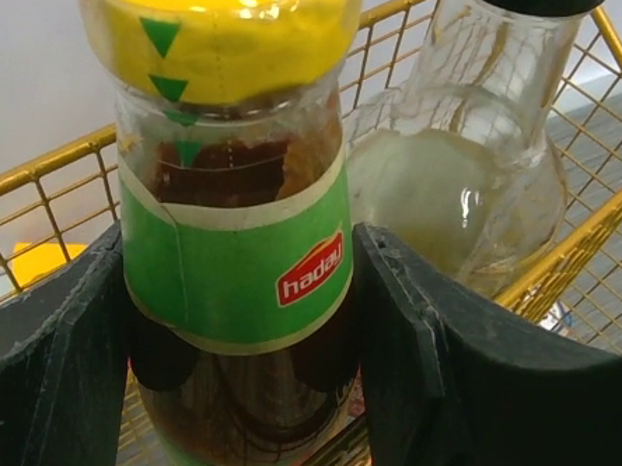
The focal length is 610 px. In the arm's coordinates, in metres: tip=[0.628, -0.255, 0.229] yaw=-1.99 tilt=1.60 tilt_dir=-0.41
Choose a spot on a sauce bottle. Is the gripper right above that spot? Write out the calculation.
Sauce bottle: pixel (234, 262)
Spot straight below the gripper: (254, 240)
Gap right in the image ≈ -0.004 m
Gap up in the image ≈ -0.035 m
Image right, in the arm's axes = (cos(yaw), sin(yaw)) = (cos(-1.99), sin(-1.99)) = (-0.407, -0.913)
Image up, in the arm's axes = (-sin(yaw), cos(yaw)) = (0.913, -0.407)
Move = gap right × image right + gap up × image up = -0.004 × (-0.407, -0.913) + (-0.035) × (0.913, -0.407) = (-0.030, 0.018) m
New position = tip + move = (0.628, -0.255) + (-0.030, 0.018) = (0.598, -0.237) m
Length of the move = √((-0.030)² + 0.018²) = 0.035 m
Lined up (within 0.02 m)? 0.035 ≥ 0.02, so no
